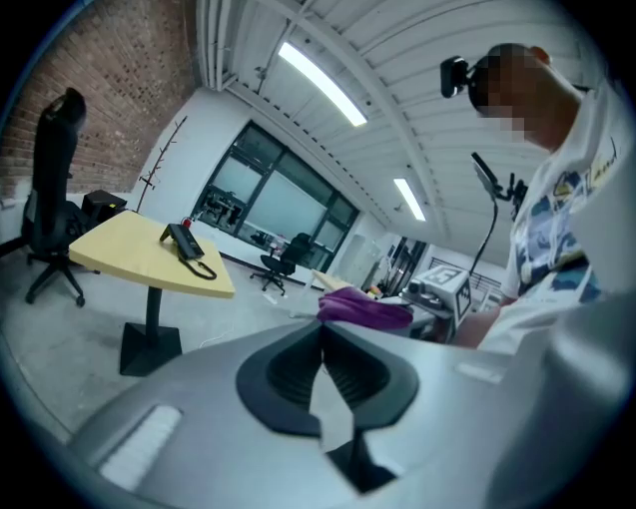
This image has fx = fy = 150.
depth from camera for the spot at pixel x=387, y=131
In m, please.
1.53
how far the spot at pixel x=228, y=256 from the spot at pixel x=315, y=310
In m, please.
1.90
Which is nearer in depth, the spot at pixel x=315, y=310 or the spot at pixel x=330, y=254?
spot at pixel x=315, y=310
